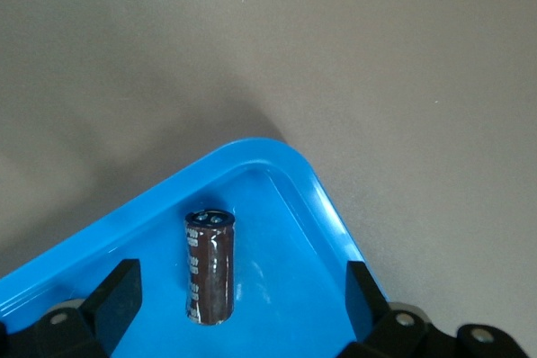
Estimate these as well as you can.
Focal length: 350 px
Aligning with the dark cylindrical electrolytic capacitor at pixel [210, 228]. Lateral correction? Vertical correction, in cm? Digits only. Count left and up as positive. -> (+2.0, +1.6)
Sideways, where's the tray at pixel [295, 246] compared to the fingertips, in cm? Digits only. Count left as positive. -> -3.0
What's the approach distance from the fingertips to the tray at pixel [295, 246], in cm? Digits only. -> 6.2
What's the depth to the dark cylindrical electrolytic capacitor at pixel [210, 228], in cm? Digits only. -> 18.9
